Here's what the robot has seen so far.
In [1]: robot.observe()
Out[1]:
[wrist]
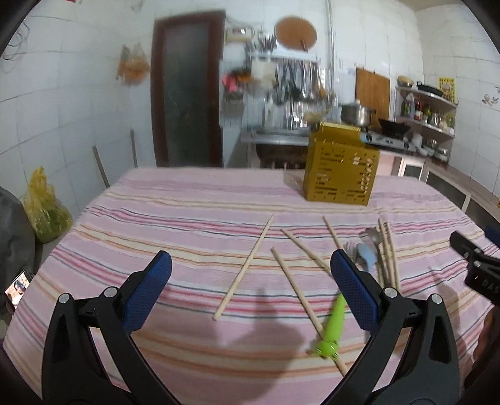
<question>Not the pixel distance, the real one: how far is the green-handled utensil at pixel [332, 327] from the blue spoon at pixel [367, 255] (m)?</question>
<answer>0.136</answer>
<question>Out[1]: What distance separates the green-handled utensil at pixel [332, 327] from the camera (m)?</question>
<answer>0.141</answer>
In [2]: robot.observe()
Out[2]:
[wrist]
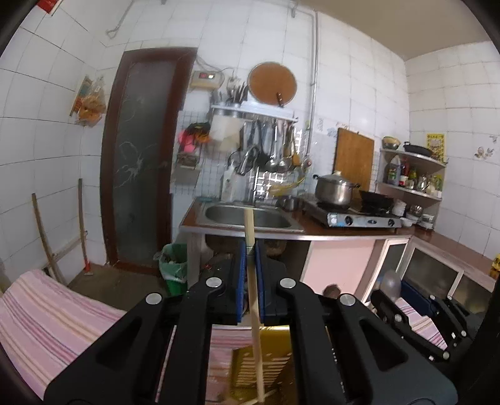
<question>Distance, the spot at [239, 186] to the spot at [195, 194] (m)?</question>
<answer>0.317</answer>
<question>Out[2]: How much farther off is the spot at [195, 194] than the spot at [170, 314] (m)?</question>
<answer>1.262</answer>
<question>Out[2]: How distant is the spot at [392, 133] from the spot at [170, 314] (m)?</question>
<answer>2.179</answer>
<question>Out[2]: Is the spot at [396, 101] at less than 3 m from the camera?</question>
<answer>yep</answer>
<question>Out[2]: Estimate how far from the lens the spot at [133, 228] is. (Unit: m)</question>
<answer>1.333</answer>
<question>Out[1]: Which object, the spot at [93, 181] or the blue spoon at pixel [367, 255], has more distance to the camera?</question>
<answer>spot at [93, 181]</answer>
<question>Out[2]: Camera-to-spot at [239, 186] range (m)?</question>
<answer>1.313</answer>
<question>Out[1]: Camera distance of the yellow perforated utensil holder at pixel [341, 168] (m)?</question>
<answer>0.357</answer>
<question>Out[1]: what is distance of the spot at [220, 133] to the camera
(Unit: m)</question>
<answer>1.585</answer>
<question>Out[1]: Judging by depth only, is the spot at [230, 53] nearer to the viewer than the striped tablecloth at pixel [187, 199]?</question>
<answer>nope</answer>
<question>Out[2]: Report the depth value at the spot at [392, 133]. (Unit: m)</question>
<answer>1.488</answer>
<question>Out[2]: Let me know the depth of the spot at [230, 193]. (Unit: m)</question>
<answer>1.292</answer>
